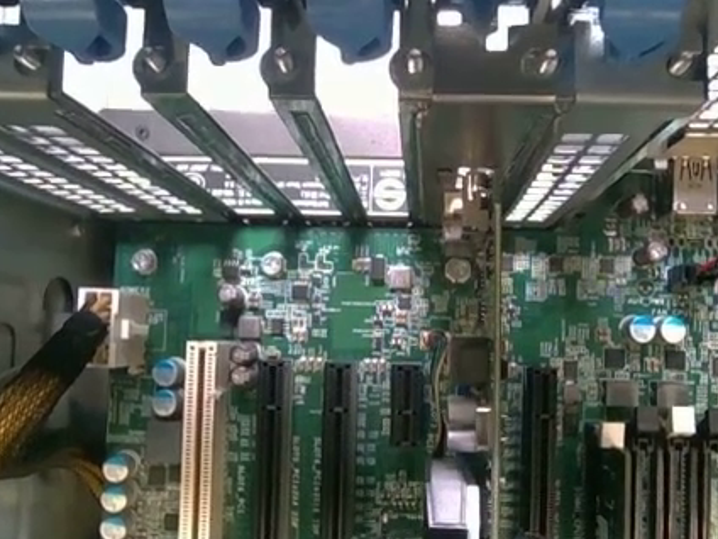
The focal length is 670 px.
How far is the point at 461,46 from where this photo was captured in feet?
0.34

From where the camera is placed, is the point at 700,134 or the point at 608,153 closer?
the point at 608,153

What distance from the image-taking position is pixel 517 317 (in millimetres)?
206

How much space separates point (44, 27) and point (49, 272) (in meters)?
0.11

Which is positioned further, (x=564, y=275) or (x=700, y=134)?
(x=564, y=275)

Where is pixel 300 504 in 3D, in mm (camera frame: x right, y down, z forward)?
(-18, 73, 206)

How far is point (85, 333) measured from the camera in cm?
16.7

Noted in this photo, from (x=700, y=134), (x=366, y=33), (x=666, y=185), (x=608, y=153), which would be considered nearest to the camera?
(x=366, y=33)

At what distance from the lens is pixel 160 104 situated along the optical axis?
114 mm

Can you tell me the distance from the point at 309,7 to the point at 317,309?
0.13 m

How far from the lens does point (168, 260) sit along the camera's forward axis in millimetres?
219

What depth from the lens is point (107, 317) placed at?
7.59 inches

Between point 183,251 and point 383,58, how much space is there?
0.13 meters

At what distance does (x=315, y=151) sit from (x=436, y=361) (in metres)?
0.09

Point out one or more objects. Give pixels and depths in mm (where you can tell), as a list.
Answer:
- gpu [452,451]
- motherboard [319,299]: 213 mm

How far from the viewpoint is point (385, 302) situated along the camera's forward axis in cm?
21.1

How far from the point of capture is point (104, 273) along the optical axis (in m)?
0.22

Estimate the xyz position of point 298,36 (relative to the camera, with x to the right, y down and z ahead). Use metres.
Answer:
(-0.009, -0.036, 0.105)
